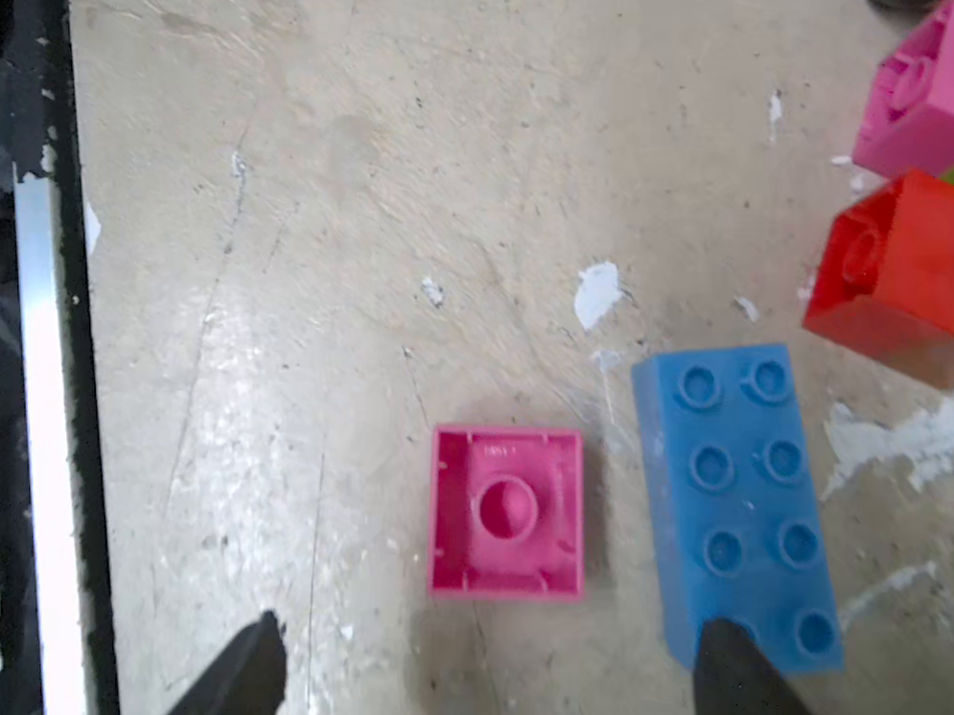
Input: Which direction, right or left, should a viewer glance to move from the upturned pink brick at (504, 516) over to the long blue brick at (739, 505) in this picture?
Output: right
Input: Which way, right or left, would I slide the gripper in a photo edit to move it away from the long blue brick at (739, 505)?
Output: left
